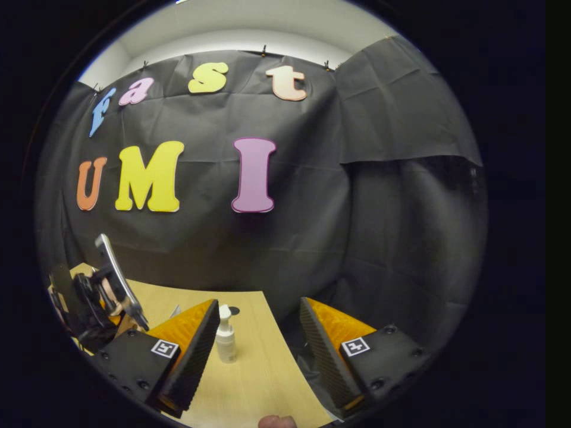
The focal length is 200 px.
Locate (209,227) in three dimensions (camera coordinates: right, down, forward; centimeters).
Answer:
(-29.7, 5.6, 72.9)

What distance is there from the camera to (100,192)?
576 millimetres

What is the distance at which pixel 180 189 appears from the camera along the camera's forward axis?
2.289ft

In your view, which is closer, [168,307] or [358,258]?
[168,307]

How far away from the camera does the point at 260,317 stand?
2.027 ft

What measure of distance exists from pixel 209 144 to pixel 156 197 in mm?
327

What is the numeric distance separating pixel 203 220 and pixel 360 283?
2.539 ft

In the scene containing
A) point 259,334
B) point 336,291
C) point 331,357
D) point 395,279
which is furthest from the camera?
point 336,291

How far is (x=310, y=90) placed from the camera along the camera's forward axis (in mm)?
831

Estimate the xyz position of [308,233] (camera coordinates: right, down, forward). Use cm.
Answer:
(10.5, 9.8, 87.1)

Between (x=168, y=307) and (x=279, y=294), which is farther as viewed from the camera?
(x=279, y=294)

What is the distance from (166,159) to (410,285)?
1.145 metres

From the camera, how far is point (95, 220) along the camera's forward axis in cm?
56.4

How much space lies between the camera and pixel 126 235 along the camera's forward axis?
2.122 ft

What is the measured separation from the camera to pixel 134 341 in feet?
0.167

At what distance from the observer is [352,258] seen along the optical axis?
2.942ft

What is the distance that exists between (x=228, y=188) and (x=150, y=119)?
1.800 feet

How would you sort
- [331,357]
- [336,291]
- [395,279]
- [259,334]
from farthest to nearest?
[336,291] → [395,279] → [259,334] → [331,357]

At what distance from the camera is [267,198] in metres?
0.783

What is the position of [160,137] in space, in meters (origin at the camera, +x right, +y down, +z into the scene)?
(-0.511, -0.397, 0.655)

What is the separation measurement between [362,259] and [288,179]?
1.741ft

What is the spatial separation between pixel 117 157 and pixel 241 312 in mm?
937
